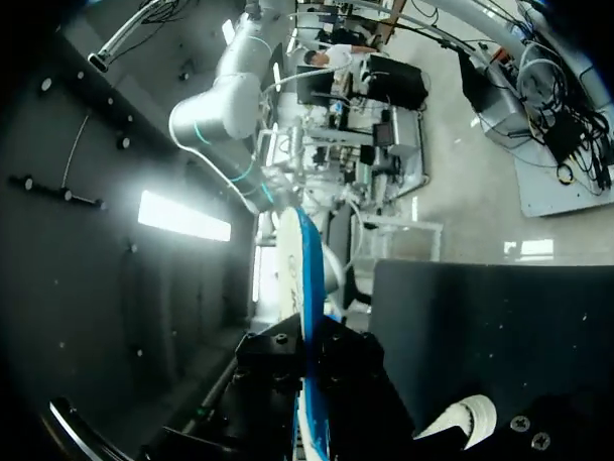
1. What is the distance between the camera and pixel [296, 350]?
Approximately 0.07 m
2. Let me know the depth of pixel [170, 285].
Approximately 2.61 m
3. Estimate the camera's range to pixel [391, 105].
Approximately 1.66 m
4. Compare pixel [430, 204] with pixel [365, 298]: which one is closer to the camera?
Pixel [365, 298]
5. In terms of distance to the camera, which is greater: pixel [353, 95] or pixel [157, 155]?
Pixel [157, 155]
